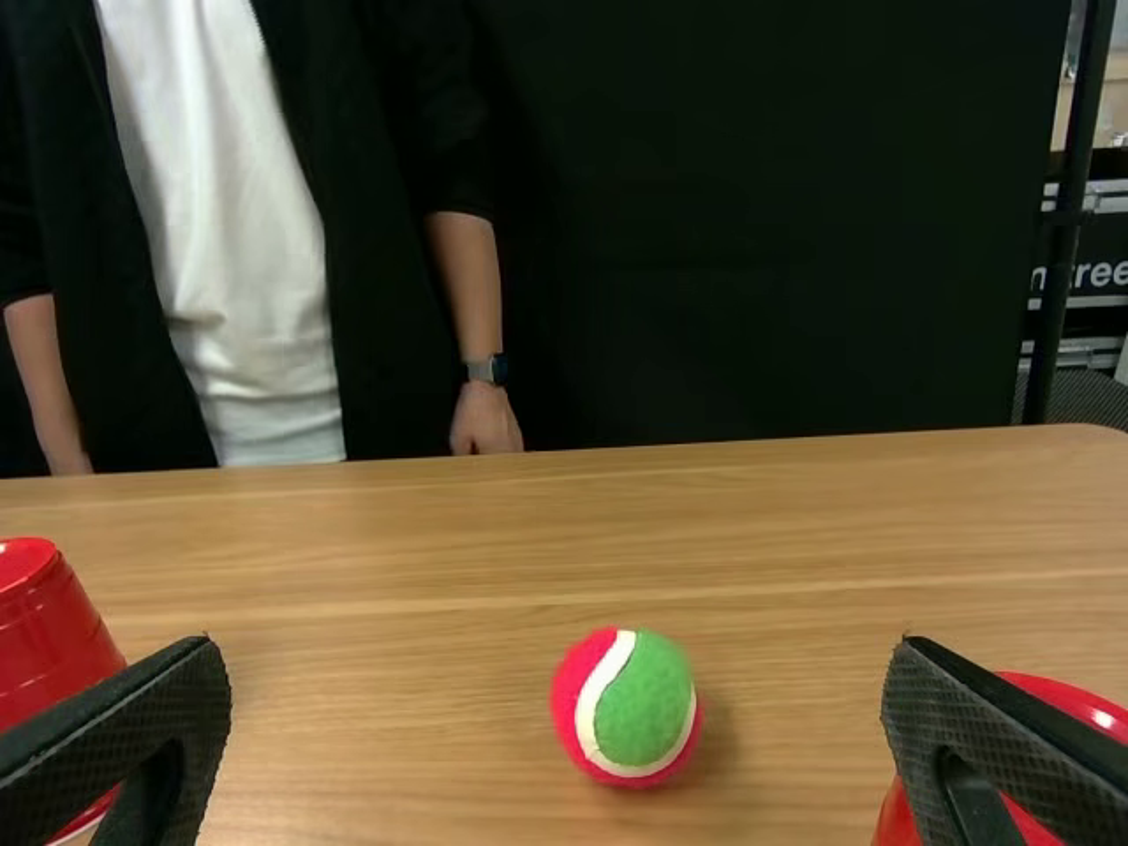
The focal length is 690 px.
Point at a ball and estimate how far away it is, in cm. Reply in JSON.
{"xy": [624, 697], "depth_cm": 27.5}
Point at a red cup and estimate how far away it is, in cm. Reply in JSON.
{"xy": [57, 644], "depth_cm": 29.9}
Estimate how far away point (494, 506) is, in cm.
55.5
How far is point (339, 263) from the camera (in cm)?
64.5
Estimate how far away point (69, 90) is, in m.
0.603
